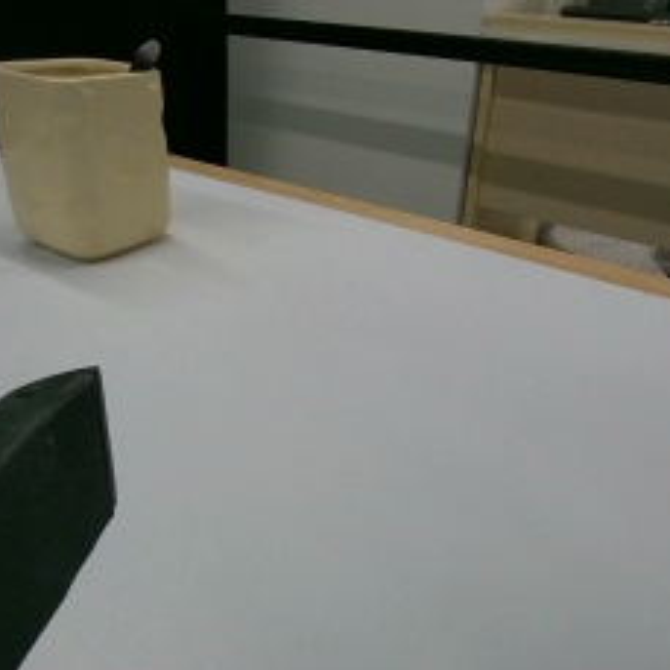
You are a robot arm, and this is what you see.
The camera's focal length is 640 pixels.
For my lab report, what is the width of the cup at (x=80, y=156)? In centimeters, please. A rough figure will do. 10 cm
